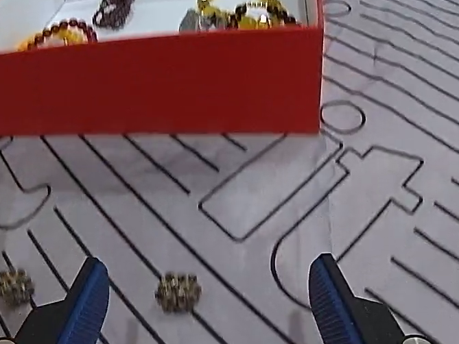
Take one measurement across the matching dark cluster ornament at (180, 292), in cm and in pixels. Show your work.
Actual size ≈ 1.9 cm
Endpoints: (156, 292), (201, 292)
Apparent size = 201 − 156 = 45 px
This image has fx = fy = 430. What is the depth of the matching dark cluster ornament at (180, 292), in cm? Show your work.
Distance from the camera = focal length × actual size / apparent size = 430 × 1.9 / 45 = 18.2 cm
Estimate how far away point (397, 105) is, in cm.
22.2
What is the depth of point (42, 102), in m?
0.22
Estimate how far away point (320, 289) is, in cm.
10.9
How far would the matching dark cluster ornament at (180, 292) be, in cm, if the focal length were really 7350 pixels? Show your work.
Distance from the camera = focal length × actual size / apparent size = 7350 × 1.9 / 45 = 310.3 cm
